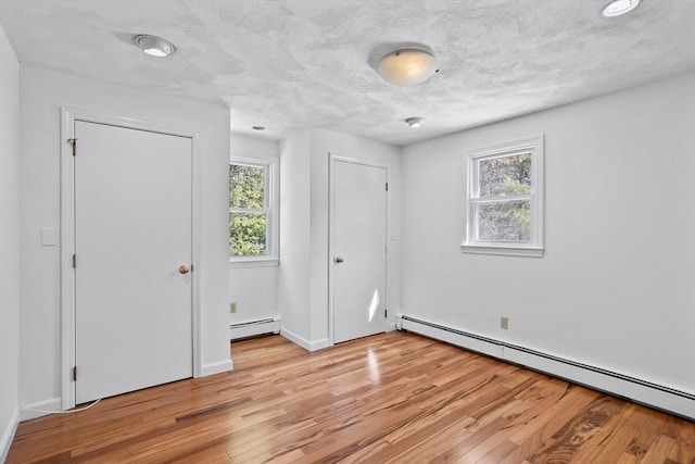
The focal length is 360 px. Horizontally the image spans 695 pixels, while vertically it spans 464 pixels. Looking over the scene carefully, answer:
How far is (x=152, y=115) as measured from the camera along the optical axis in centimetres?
284

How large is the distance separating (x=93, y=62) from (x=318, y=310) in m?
2.79

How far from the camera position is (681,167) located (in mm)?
2488

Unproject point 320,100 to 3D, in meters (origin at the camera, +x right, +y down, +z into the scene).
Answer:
(-0.22, -1.08, 3.00)

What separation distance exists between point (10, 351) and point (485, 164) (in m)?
4.08

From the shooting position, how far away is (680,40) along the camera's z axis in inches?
80.4

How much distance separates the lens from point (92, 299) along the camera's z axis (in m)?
2.63

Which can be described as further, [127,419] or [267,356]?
[267,356]

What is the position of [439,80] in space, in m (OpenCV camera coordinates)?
(0.66, -1.09, 2.63)

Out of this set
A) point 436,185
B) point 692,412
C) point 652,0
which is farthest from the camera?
point 436,185

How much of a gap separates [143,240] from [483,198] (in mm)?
3156

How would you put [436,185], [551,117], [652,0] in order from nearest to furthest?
[652,0] → [551,117] → [436,185]

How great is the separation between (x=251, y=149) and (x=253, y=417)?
282 centimetres

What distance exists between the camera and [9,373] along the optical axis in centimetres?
212

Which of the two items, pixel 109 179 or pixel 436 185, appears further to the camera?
pixel 436 185

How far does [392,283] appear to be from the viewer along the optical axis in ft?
14.9

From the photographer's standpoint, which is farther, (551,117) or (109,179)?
(551,117)

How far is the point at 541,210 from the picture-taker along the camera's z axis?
3256mm

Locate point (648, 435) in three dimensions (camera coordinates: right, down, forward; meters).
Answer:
(1.87, 1.26, 2.26)

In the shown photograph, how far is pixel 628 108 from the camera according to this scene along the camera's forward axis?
8.95 feet

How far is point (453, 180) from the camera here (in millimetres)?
4008

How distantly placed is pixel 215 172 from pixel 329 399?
208 cm

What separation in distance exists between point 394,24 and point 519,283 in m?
2.58
